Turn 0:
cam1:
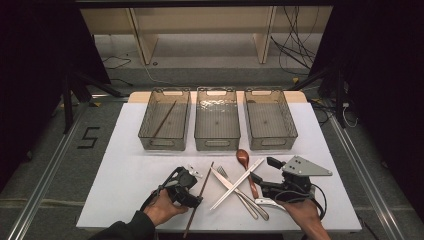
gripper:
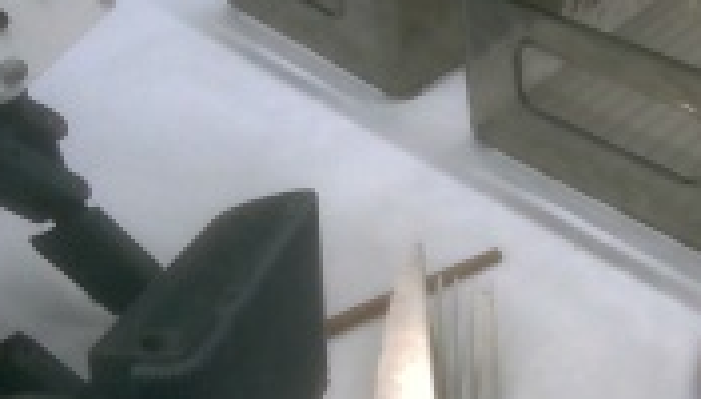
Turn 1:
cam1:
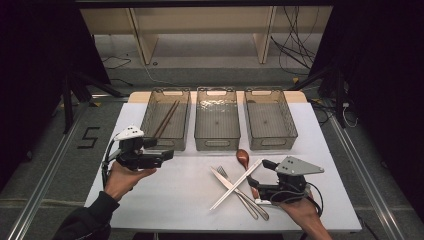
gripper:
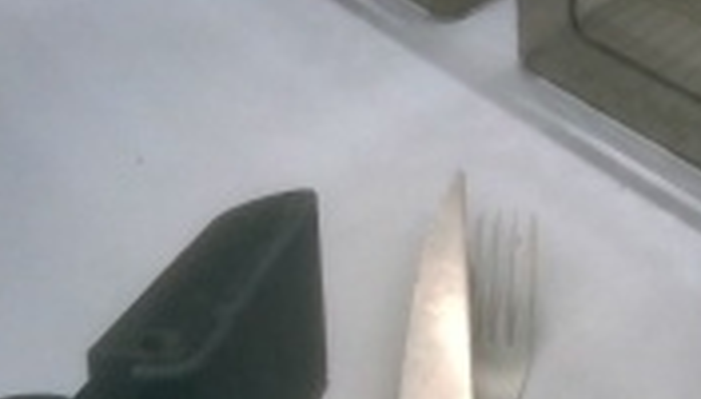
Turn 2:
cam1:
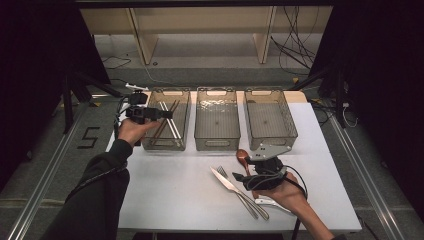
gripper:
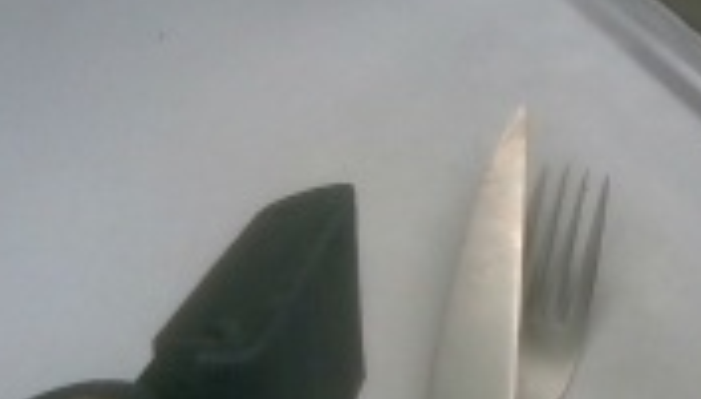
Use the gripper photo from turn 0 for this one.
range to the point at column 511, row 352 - 28.1 centimeters
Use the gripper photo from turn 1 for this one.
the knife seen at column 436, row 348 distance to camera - 24.2 centimeters
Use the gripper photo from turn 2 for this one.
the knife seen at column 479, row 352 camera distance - 20.4 centimeters
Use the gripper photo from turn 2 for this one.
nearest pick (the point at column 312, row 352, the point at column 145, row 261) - The point at column 312, row 352
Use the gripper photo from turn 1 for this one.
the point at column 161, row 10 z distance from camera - 42.0 centimeters
